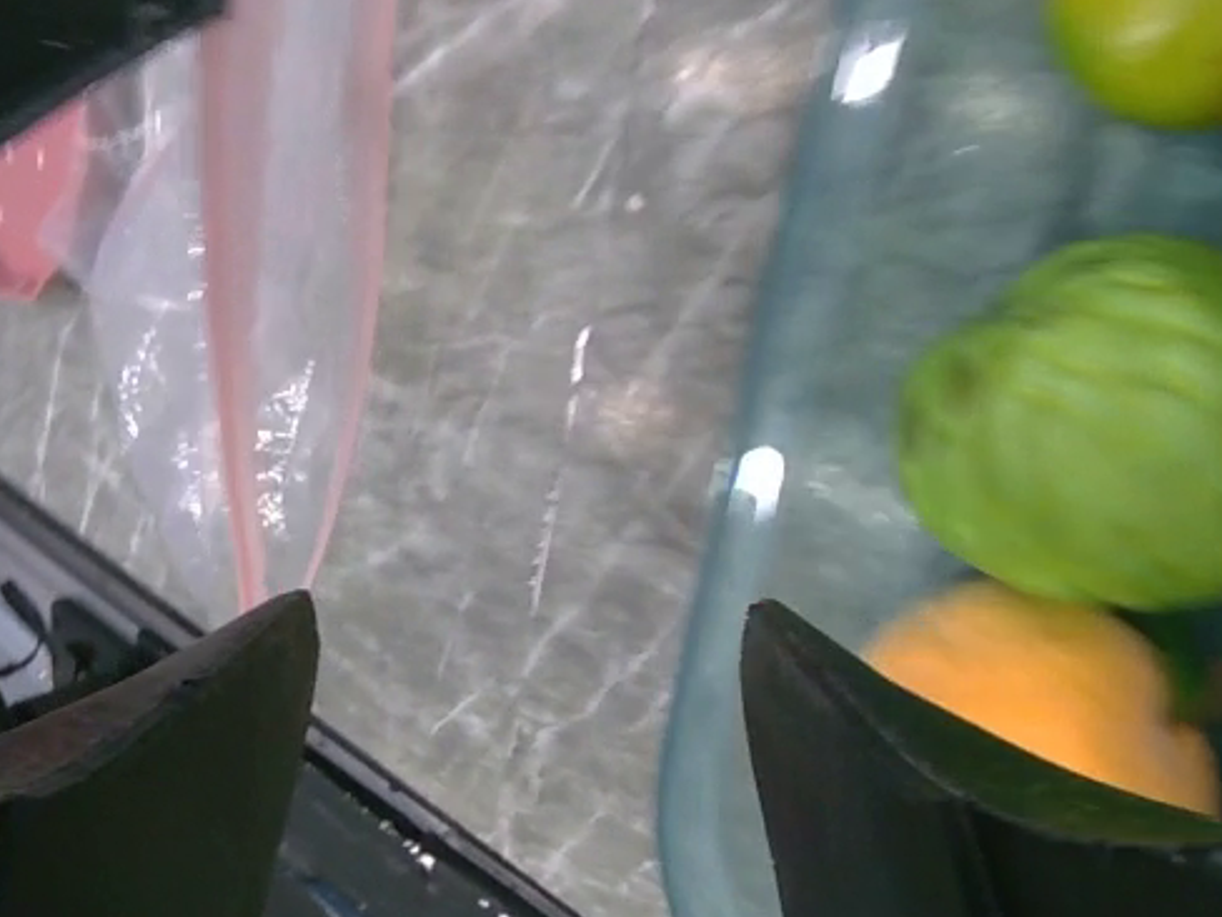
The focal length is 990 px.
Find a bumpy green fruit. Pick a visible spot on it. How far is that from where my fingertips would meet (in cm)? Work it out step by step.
Where the fingertips would meet: pixel (522, 618), depth ~ 14.9 cm
Bumpy green fruit: pixel (1115, 439), depth ~ 16.6 cm
Ahead = object depth - fingertip depth = 16.6 - 14.9 = 1.7 cm
Right of the fingertips ~ 10.0 cm
Down from the fingertips ~ -2.8 cm
Total distance = sqrt(ahead**2 + right**2 + down**2) = sqrt(1.7**2 + 10.0**2 + (-2.8)**2) = 10.5 cm
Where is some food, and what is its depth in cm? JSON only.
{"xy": [1057, 677], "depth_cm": 19.0}
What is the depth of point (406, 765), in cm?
41.9
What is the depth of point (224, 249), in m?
0.435
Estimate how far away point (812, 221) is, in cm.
26.7
